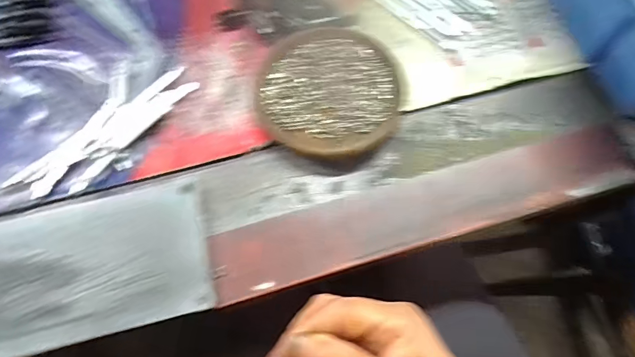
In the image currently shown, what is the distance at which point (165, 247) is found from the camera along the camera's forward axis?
274 mm

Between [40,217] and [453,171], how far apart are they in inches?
12.10

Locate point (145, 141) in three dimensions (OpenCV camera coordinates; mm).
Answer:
(-134, -29, 304)

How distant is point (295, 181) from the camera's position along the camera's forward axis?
0.297 meters

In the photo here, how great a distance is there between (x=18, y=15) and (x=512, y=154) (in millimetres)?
422

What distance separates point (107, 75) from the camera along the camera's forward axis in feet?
1.052

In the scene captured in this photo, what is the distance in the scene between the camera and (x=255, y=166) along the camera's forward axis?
0.983 feet

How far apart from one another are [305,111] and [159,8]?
0.559 ft

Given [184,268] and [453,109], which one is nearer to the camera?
[184,268]

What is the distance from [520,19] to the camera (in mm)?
341

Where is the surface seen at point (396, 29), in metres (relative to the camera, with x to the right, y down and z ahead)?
(0.068, -0.128, 0.335)

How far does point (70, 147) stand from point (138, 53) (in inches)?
3.82

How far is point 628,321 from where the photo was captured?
438 mm

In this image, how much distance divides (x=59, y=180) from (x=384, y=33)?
0.922 feet

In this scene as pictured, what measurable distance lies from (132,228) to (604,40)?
378 mm

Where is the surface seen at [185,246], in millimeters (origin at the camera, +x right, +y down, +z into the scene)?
(-92, 48, 273)

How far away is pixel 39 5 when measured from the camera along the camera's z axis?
340mm

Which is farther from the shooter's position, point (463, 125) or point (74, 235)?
point (463, 125)

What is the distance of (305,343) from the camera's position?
0.199m

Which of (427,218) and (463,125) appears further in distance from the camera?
(463,125)

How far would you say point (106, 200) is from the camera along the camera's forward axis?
0.288 meters
